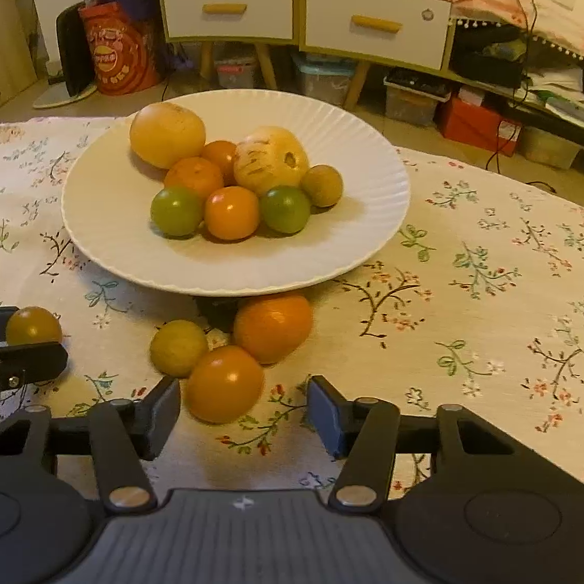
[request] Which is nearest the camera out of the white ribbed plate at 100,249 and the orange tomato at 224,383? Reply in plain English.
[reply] The orange tomato is closest.
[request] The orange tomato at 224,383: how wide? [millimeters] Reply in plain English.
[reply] 30 mm wide.
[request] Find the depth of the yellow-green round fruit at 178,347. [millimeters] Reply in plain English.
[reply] Its depth is about 171 mm.
